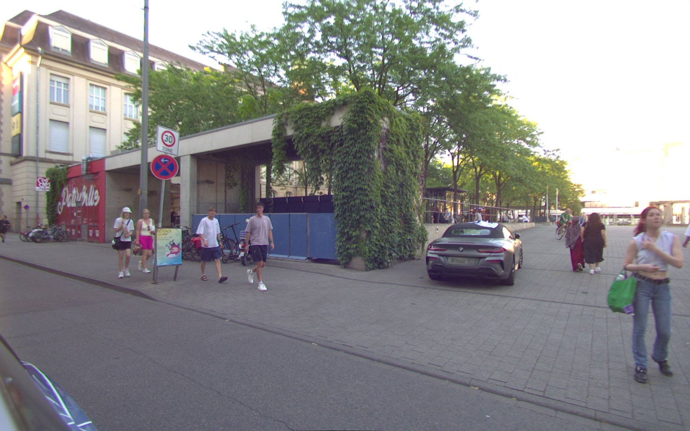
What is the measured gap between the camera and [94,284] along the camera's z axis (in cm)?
885

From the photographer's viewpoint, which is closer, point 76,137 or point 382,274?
point 382,274

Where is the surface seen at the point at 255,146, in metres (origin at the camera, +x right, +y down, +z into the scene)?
(-3.29, -2.60, 14.05)

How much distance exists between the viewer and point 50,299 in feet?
23.2

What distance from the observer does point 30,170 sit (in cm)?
3444

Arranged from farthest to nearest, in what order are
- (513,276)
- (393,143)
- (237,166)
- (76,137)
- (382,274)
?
(76,137)
(237,166)
(393,143)
(382,274)
(513,276)

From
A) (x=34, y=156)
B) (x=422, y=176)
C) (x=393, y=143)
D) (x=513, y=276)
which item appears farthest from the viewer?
(x=34, y=156)

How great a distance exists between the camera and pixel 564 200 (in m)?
60.9

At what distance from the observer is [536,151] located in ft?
127

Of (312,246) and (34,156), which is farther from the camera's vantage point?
(34,156)

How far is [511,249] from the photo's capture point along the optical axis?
24.9 feet

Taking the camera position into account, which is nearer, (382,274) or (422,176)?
(382,274)

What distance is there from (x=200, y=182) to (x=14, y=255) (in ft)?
27.4

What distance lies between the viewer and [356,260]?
408 inches

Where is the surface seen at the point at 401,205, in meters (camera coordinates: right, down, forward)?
(2.01, -0.26, 11.68)

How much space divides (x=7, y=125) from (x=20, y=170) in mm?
6040

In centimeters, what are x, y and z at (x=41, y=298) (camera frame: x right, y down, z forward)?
(-588, 161, 706)

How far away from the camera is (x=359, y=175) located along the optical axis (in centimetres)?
1020

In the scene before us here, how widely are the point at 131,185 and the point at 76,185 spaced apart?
5159 mm

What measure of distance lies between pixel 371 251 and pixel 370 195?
159cm

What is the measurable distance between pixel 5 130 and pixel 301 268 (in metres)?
44.1

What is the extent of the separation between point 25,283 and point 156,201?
15.4 meters

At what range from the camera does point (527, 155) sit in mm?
35266
